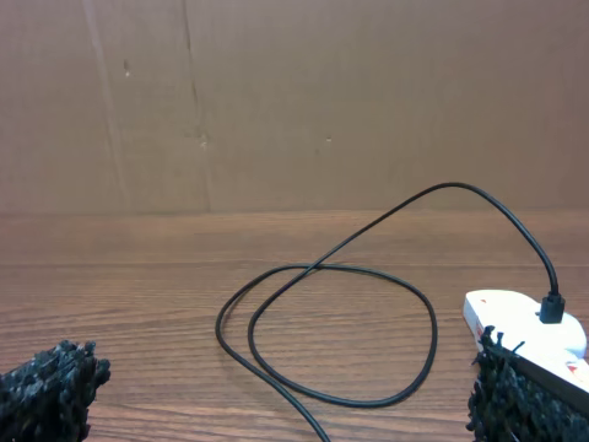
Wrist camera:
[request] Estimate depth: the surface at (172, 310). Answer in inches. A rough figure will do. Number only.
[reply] 17
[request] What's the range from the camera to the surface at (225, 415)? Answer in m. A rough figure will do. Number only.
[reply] 0.30
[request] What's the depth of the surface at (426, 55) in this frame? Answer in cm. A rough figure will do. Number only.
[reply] 54
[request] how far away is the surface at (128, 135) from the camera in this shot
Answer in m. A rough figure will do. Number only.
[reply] 0.62
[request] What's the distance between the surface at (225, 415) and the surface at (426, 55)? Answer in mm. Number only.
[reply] 500
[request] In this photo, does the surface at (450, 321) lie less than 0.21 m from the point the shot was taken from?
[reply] No
